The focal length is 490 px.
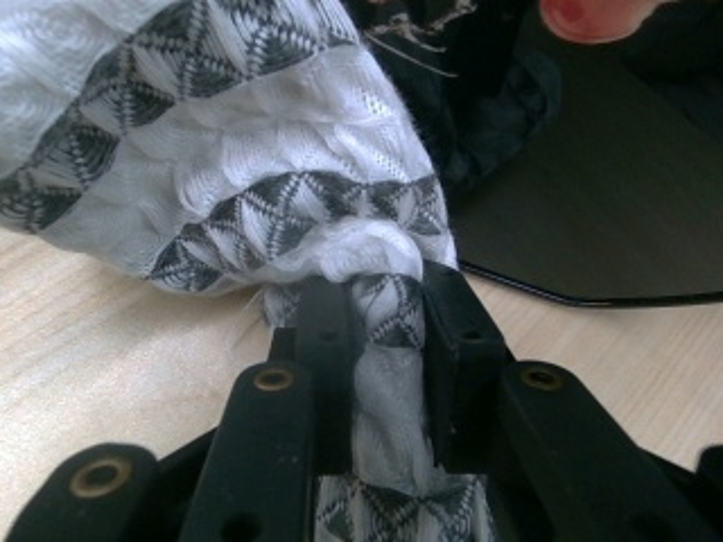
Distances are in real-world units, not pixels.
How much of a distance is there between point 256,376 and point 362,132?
0.126ft

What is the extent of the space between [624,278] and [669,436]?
0.046 meters

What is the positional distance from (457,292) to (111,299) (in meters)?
0.080

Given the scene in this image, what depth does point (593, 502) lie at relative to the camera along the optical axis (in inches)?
1.94

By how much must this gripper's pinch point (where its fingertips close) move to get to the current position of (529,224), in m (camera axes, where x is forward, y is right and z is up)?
(0.034, 0.047, 0.021)

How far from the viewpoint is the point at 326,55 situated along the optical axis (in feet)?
0.215

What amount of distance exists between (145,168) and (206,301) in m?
0.049

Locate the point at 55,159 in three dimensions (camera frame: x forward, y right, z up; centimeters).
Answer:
(6.6, -4.3, 1.6)

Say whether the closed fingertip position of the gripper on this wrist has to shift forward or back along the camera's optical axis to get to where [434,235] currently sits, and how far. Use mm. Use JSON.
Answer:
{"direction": "back", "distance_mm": 29}

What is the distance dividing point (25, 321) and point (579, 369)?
143mm

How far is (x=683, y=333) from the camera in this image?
15.7 centimetres

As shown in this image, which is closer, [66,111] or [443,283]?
[66,111]

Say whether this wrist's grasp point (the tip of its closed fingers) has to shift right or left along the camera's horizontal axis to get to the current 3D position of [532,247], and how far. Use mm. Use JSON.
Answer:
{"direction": "right", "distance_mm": 47}

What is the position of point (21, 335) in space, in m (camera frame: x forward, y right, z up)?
(0.103, -0.075, -0.014)

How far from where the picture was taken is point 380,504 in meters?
0.080

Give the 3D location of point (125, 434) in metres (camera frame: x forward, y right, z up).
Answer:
(0.104, -0.052, -0.036)

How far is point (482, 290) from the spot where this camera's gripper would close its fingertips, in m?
0.041

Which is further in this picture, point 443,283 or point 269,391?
point 443,283

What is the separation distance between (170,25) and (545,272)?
118mm

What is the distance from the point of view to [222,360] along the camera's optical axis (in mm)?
114

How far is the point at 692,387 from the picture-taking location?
15.2 centimetres

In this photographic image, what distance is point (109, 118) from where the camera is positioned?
0.067 metres

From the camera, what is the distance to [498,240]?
0.469 ft

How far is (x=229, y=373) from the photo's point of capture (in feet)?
0.374
